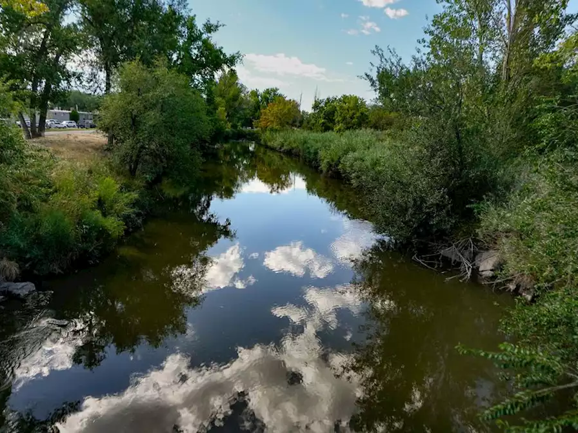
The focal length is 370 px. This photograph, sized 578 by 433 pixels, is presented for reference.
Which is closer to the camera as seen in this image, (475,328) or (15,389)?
(15,389)

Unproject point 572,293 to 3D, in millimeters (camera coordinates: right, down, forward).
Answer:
(3527, 967, 5080)

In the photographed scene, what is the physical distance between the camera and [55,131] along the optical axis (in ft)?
93.5

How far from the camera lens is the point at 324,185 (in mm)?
24900

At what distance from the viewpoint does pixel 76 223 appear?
9736mm

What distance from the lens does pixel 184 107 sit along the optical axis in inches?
689

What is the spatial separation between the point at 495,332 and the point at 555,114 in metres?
4.88

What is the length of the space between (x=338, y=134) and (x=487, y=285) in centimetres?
2541

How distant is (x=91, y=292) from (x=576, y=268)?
29.9 feet

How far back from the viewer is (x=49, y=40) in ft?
59.5

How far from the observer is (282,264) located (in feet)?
36.9

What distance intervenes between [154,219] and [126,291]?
6488 mm

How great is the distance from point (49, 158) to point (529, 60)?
17.8m

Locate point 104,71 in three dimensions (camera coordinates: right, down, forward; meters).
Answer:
(-11.86, -9.28, 22.83)

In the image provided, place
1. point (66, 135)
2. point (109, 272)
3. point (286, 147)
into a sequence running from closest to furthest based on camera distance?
point (109, 272)
point (66, 135)
point (286, 147)

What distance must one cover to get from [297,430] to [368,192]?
578 inches

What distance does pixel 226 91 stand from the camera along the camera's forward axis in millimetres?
54144

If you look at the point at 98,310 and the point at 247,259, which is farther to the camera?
the point at 247,259

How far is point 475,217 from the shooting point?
1136 centimetres

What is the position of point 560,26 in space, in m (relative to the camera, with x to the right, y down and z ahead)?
(6.54, -4.65, 9.82)

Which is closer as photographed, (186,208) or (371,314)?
(371,314)

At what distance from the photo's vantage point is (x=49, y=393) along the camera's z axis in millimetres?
5405

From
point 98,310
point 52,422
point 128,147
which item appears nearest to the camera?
point 52,422
